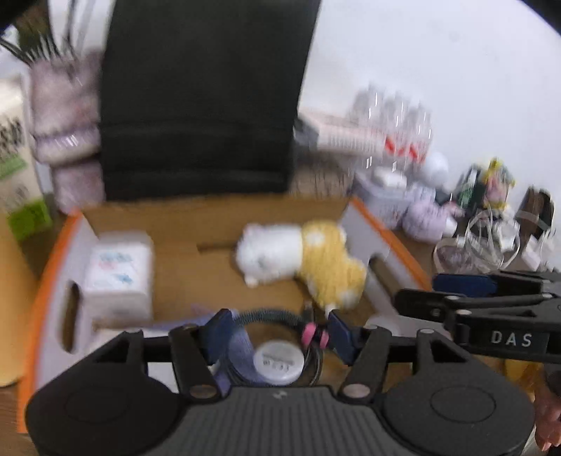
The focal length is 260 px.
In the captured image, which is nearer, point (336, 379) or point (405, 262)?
point (336, 379)

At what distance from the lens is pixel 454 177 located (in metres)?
0.555

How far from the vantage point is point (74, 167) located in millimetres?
258

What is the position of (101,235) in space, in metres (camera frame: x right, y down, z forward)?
(-0.186, -0.017, 0.222)

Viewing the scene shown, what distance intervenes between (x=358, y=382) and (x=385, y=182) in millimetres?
372

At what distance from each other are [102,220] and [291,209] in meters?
0.212

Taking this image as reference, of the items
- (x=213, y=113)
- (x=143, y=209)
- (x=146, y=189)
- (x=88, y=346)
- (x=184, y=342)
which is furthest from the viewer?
(x=146, y=189)

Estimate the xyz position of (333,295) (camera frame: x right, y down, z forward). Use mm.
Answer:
(48, 40, 235)

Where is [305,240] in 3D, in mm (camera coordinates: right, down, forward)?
(23, -11, 262)

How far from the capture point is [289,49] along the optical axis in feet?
0.763

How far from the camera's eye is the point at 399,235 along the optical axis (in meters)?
0.414

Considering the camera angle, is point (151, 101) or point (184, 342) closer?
point (184, 342)

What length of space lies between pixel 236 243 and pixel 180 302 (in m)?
0.101

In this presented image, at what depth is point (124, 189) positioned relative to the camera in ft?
0.983

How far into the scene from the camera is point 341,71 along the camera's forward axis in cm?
35.1

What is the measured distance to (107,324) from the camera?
192 mm

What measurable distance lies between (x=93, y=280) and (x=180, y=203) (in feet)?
0.388

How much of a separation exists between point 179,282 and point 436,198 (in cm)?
55.6

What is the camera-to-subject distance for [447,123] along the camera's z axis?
445 mm

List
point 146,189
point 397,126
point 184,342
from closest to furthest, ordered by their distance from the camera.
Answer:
point 184,342 < point 146,189 < point 397,126

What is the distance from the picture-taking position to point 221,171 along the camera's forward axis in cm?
32.6

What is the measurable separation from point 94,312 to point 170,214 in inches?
5.02
